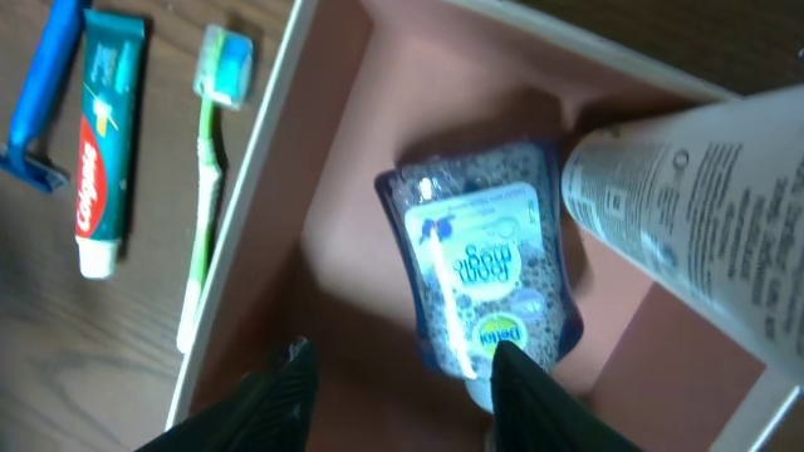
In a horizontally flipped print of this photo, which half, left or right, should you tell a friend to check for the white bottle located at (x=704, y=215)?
Left

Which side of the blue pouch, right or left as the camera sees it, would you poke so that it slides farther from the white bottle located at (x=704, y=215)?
Right

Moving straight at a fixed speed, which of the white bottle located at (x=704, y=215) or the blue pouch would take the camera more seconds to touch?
The blue pouch

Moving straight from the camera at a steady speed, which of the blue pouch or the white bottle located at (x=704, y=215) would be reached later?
The blue pouch

